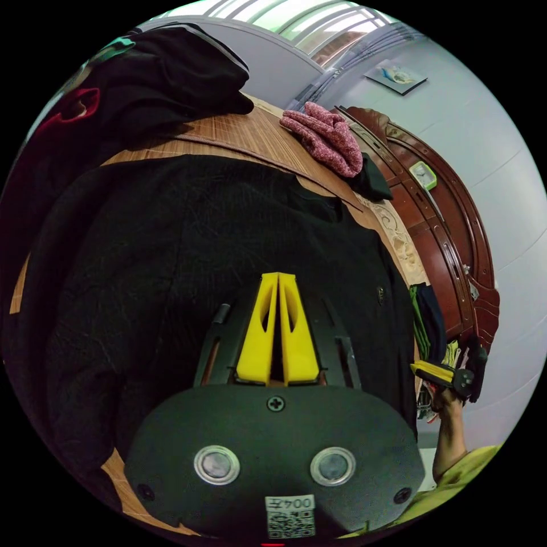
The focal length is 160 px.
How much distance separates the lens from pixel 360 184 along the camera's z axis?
66.8cm

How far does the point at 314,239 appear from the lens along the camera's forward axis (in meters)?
0.252

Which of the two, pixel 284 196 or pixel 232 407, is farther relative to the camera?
pixel 284 196

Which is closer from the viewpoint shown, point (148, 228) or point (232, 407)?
point (232, 407)

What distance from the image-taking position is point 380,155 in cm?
85.8

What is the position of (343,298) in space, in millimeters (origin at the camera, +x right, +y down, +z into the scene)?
(107, 32, 237)

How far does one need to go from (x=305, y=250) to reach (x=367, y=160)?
0.843 metres

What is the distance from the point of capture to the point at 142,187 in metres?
0.120

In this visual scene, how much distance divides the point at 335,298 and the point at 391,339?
0.703ft

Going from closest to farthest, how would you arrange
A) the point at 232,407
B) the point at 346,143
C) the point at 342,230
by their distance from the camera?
the point at 232,407, the point at 342,230, the point at 346,143

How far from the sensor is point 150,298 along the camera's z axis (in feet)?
0.324

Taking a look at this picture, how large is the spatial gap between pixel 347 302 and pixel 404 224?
3.217 feet

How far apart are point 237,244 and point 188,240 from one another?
2.03 inches

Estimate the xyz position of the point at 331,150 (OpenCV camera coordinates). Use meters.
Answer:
(0.237, -0.527, 0.519)

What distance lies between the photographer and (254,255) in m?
0.173

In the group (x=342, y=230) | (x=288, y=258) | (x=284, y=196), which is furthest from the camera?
(x=342, y=230)

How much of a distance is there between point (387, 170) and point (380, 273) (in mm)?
1072

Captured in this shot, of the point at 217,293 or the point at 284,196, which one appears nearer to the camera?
the point at 217,293

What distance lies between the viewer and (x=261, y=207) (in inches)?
8.29

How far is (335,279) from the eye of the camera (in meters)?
0.243

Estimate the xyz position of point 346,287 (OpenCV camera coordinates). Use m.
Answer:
(0.120, 0.016, 0.252)

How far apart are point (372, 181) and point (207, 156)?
2.753 feet

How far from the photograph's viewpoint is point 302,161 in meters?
0.430
